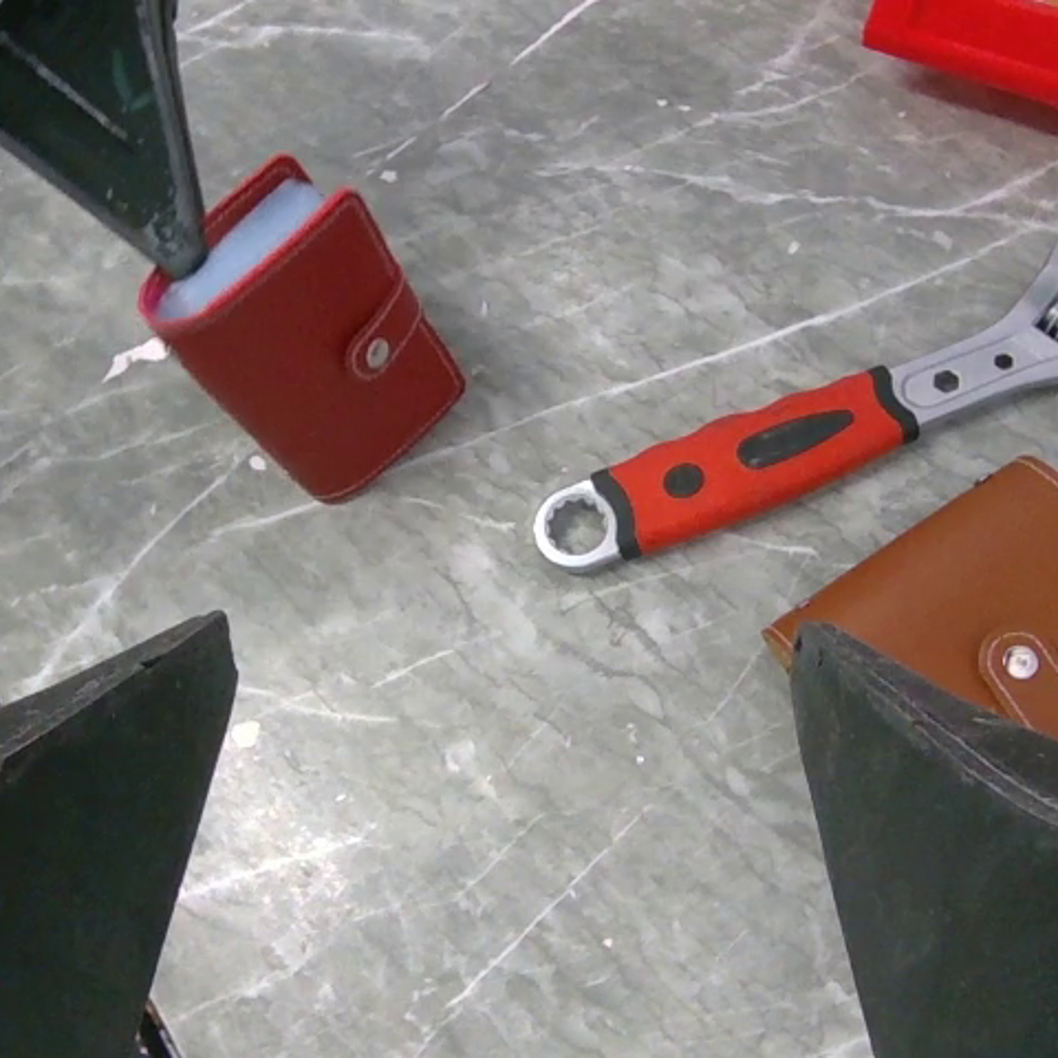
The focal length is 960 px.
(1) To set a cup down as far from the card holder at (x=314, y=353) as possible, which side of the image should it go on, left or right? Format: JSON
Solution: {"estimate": "right"}
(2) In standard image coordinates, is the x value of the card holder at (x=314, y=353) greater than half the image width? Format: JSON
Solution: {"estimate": "no"}
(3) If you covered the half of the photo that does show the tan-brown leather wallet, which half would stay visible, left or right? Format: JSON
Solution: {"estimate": "left"}
